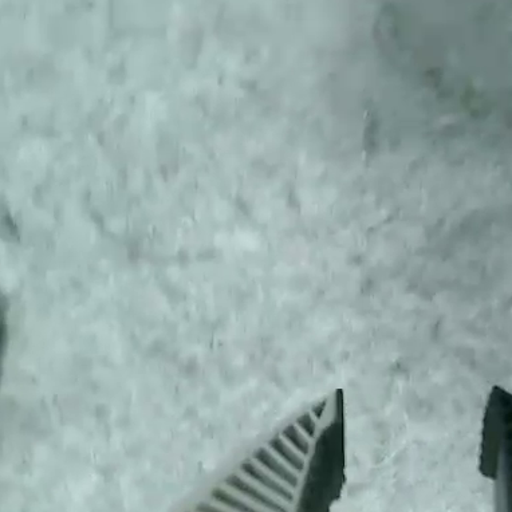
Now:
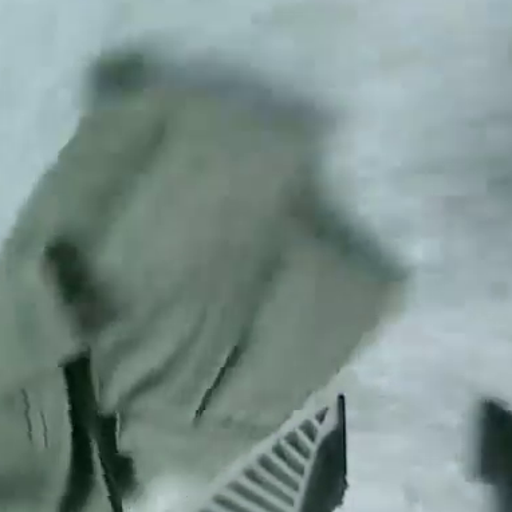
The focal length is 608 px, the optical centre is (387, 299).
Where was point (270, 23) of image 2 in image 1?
out of view
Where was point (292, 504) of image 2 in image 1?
on the gripper
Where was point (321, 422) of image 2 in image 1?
on the gripper
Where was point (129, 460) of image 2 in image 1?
out of view
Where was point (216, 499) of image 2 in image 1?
on the gripper
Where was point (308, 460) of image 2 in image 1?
on the gripper
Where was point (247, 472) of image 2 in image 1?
on the gripper
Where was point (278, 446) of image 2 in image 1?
on the gripper
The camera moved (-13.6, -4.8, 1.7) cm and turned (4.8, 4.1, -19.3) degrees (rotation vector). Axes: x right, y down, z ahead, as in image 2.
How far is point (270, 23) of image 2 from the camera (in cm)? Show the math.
In image 1: out of view, so can't triangulate
Depth: about 17.9 cm
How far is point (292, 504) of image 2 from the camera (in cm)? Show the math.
In image 1: it moves with the camera, so can't triangulate
Depth: about 9.5 cm
